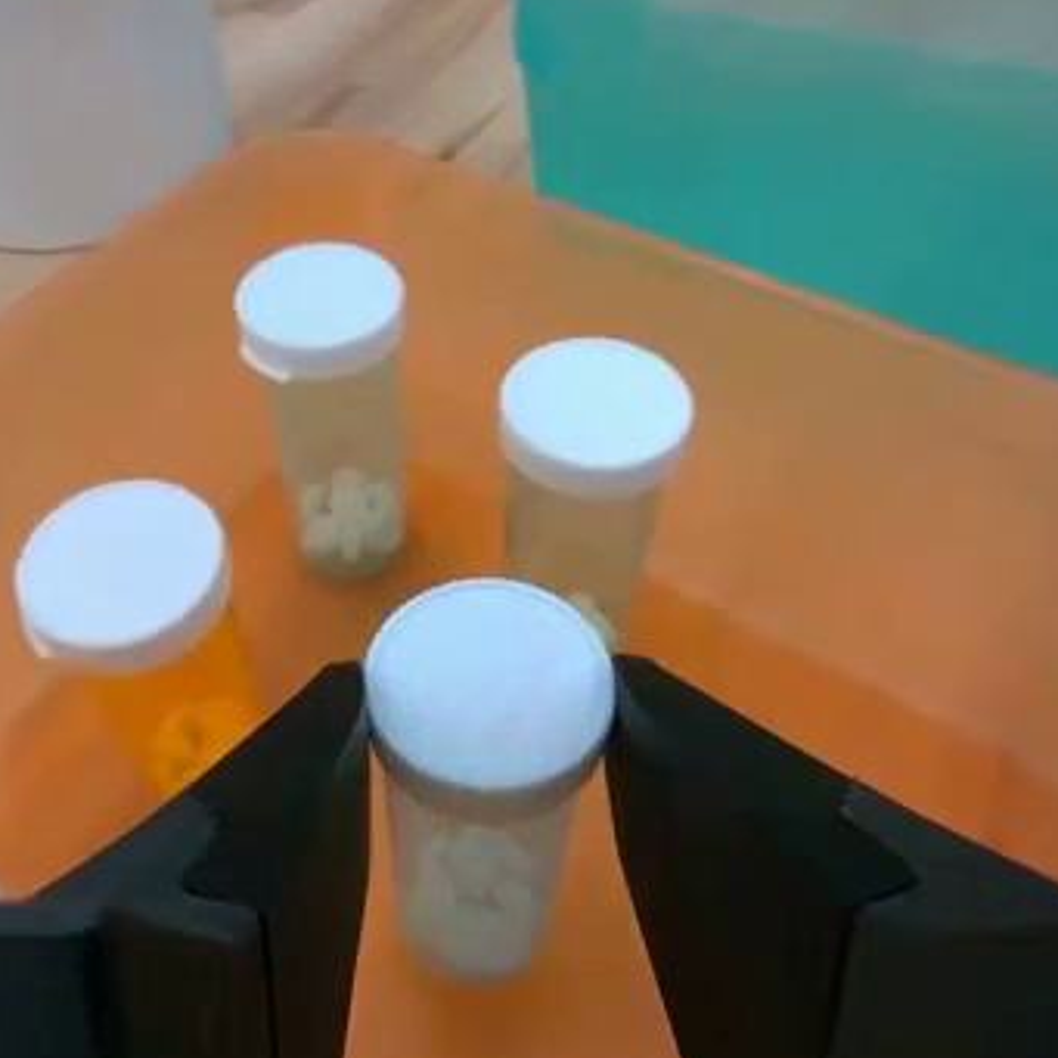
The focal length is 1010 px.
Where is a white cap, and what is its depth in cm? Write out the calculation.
Position in the image: (591, 395)
Endpoints: (501, 418), (690, 418)
Size in pixels = 690 − 501 = 189 px
Real size ≈ 2.6 cm
Distance = focal length × real size ÷ size in pixels = 1010 × 2.6 ÷ 189 = 13.9 cm
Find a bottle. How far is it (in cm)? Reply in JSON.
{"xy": [324, 290], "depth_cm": 15.7}
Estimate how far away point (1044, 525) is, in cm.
20.1
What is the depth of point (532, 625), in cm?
10.6
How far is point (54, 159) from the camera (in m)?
0.26
